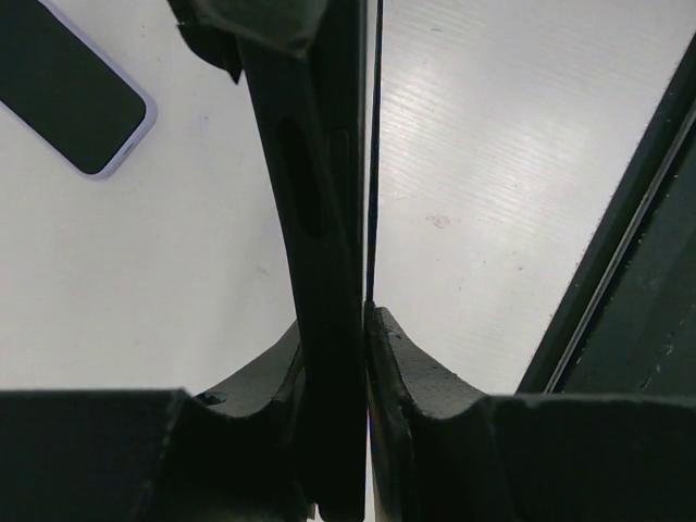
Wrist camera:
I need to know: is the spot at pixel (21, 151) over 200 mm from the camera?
Yes.
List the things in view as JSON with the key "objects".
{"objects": ["phone with a pale purple edge", "long dark object", "gripper fingers", "pale surface", "dark object with a straight edge"]}
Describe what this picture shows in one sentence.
A gripper holds a long dark object above a pale, lightly marked surface, with a phone at the upper left and a dark edged object at the right.
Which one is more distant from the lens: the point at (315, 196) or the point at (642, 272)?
The point at (642, 272).
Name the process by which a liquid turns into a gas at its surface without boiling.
Evaporation
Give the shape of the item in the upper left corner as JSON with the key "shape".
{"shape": "rectangle with rounded corners"}
